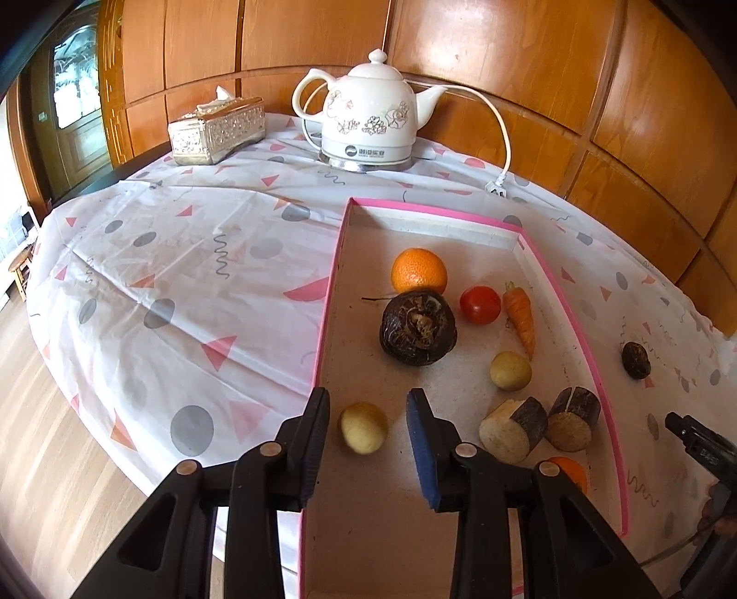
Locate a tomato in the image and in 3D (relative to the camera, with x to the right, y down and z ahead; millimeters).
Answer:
[480, 304], at (78, -11, 183)

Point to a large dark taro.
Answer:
[418, 328]

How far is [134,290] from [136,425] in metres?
0.122

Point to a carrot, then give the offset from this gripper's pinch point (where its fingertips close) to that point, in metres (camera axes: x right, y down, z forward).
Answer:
[521,319], offset (0.117, -0.036, 0.062)

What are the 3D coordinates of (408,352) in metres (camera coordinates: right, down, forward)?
(0.024, 0.018, 0.157)

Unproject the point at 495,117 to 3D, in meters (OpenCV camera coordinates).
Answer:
(0.220, -0.345, 0.353)

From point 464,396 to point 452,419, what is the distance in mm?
18

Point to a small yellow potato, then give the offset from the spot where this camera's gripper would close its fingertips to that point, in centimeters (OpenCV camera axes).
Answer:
(364,427), offset (-0.1, 1.2, -1.3)

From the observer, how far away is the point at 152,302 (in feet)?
0.584

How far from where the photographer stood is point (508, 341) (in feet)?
0.627

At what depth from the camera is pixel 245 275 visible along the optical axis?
0.688 feet

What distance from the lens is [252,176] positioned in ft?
1.094

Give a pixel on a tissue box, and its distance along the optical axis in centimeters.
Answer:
[217,132], 34.5 centimeters

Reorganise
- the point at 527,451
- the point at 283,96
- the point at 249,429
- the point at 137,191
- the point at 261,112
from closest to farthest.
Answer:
the point at 527,451
the point at 249,429
the point at 137,191
the point at 261,112
the point at 283,96

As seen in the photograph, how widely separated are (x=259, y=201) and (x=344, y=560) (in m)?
0.321

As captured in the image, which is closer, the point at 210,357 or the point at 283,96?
the point at 210,357

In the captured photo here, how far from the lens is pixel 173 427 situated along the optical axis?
0.127 m

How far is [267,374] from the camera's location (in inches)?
6.17

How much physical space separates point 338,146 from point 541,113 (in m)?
0.348

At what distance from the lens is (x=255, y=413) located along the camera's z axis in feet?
0.461

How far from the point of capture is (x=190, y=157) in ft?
1.198

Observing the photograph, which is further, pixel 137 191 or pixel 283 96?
pixel 283 96

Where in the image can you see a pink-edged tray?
[333,296]
